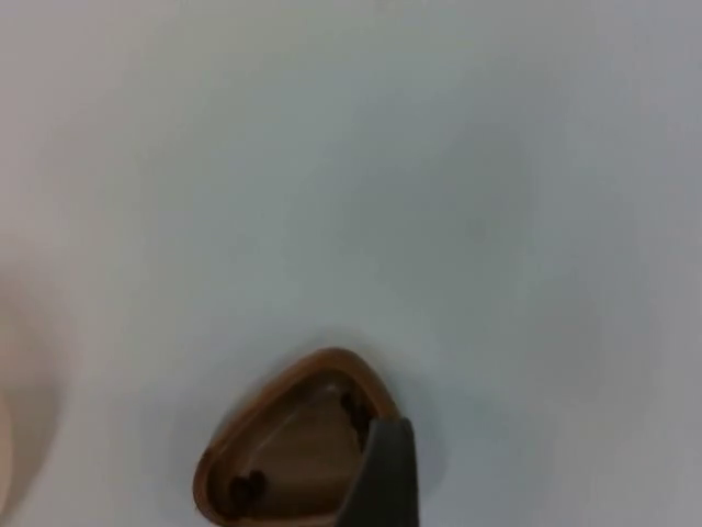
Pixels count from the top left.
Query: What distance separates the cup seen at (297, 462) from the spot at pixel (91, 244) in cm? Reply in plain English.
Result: Roughly 14.9 cm in a straight line.
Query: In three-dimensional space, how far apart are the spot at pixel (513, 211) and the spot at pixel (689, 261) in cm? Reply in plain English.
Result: About 8.6 cm.
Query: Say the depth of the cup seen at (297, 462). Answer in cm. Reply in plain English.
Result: It's roughly 30.1 cm from the lens.
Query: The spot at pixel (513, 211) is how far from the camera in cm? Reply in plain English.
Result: It's 33.3 cm away.
